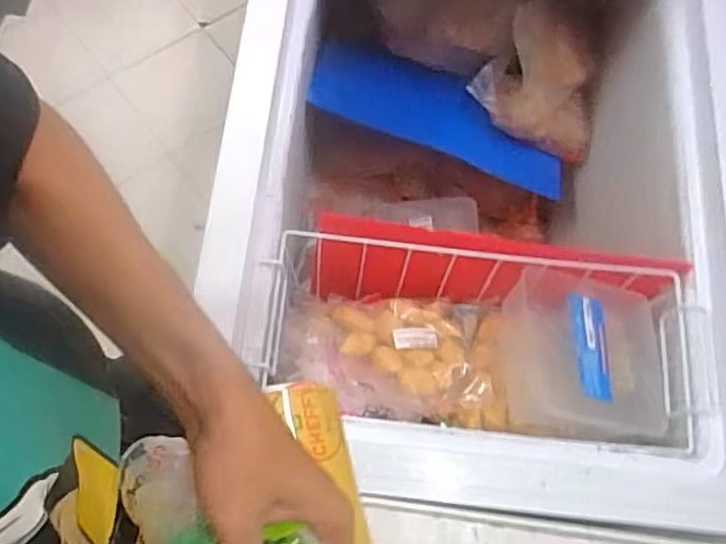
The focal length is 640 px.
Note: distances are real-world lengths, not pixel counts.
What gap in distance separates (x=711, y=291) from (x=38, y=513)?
798 millimetres

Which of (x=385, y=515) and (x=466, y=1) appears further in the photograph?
(x=466, y=1)

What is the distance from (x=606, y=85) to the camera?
114.5cm

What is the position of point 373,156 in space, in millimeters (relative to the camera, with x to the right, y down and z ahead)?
(20, -242, 1398)

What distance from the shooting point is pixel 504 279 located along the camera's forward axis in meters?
0.92

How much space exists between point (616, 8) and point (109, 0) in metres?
1.46

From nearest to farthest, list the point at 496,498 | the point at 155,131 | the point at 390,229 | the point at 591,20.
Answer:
the point at 496,498
the point at 390,229
the point at 591,20
the point at 155,131

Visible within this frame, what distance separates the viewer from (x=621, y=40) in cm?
107.8

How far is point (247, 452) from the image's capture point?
1.063 feet

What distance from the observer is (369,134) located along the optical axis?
55.29 inches

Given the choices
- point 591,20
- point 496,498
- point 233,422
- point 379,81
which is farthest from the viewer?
point 379,81

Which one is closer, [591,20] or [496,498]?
[496,498]

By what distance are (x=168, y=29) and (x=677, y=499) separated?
5.814ft

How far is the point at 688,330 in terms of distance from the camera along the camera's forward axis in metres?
0.80

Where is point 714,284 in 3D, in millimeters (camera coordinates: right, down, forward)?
(438, 17, 822)

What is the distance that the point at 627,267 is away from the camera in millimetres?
828

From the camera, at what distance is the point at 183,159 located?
5.693 feet

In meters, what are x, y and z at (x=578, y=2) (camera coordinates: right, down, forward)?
(0.335, -0.417, 1.057)

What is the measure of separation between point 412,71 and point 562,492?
0.85m

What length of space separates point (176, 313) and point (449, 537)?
371 millimetres

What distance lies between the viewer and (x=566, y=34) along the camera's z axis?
43.75 inches

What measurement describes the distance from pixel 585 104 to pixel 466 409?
67.2 centimetres

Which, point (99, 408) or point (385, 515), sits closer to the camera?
point (99, 408)
